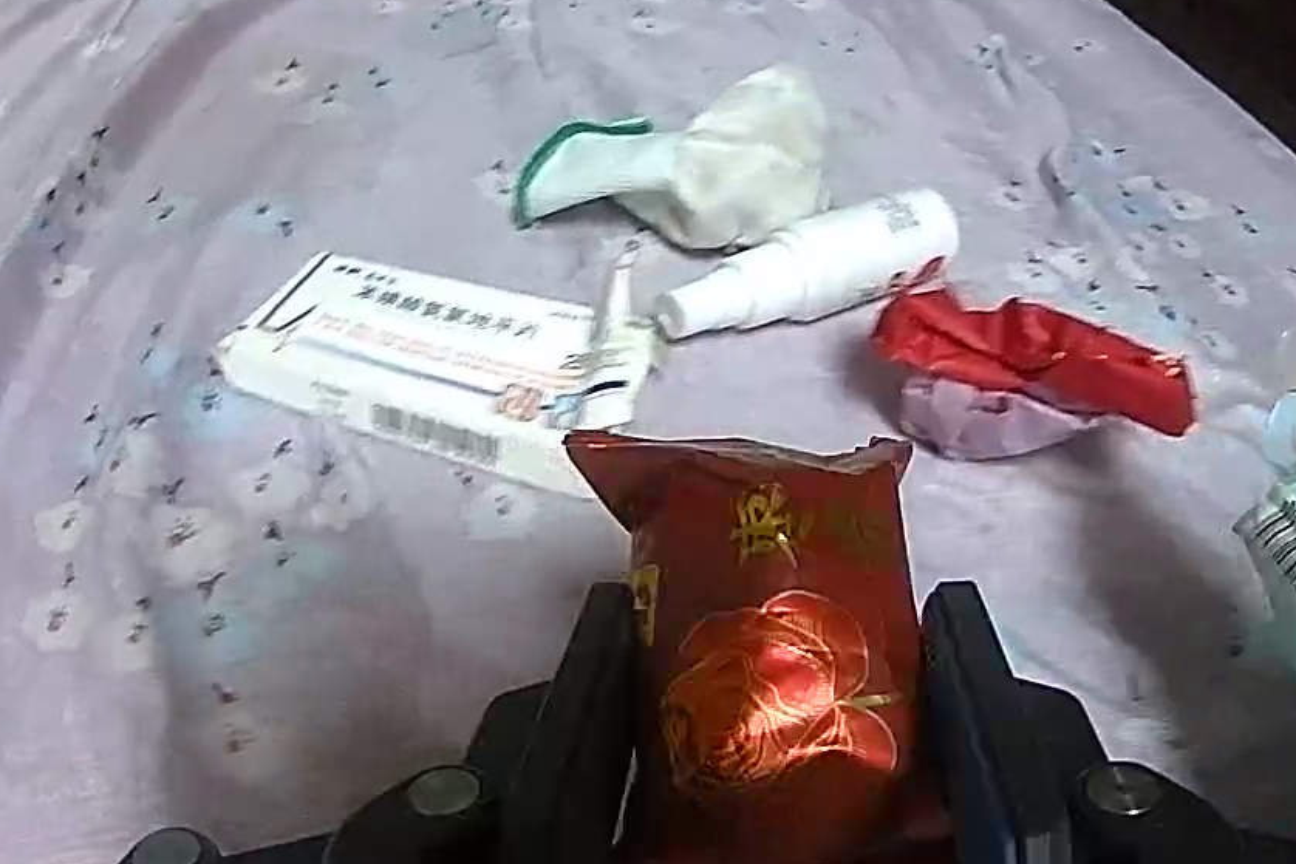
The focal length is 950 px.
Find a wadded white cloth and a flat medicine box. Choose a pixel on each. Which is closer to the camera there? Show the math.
Wadded white cloth: pixel (716, 164), depth ≈ 28.5 cm
Flat medicine box: pixel (422, 357), depth ≈ 23.5 cm
Depths: 23.5 < 28.5
Closer to the camera: flat medicine box
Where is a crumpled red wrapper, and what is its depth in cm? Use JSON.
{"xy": [1041, 365], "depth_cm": 23.6}
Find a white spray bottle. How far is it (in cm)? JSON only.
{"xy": [817, 265], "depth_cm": 27.5}
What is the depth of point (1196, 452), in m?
0.27
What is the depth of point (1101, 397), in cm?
22.9
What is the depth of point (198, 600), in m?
0.18
